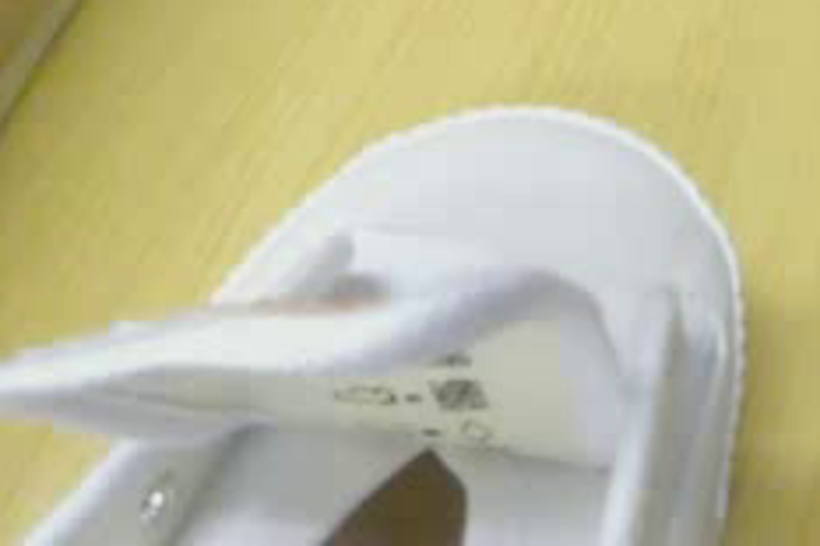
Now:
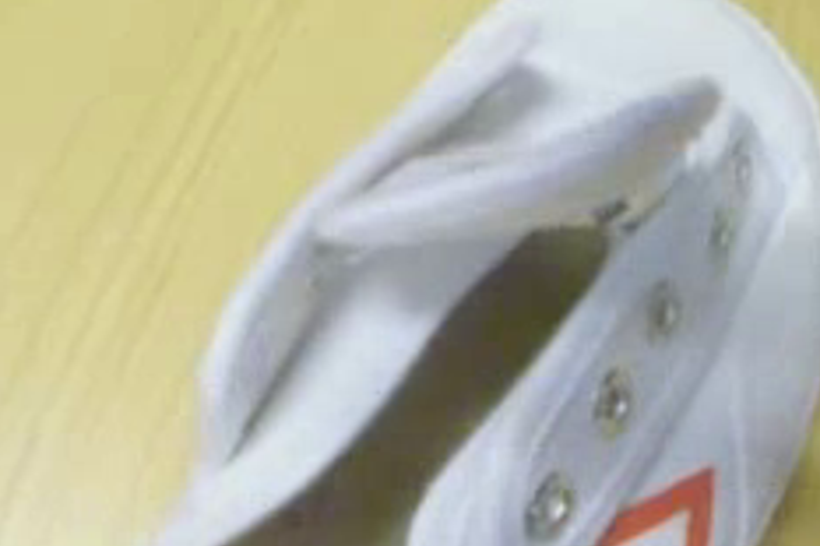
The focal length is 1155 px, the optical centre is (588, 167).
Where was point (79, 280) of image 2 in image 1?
out of view
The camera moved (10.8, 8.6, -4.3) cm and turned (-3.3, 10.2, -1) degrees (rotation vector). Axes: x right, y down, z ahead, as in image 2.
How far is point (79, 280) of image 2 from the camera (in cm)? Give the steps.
In image 1: out of view, so can't triangulate
Estimated depth ≈ 21.9 cm
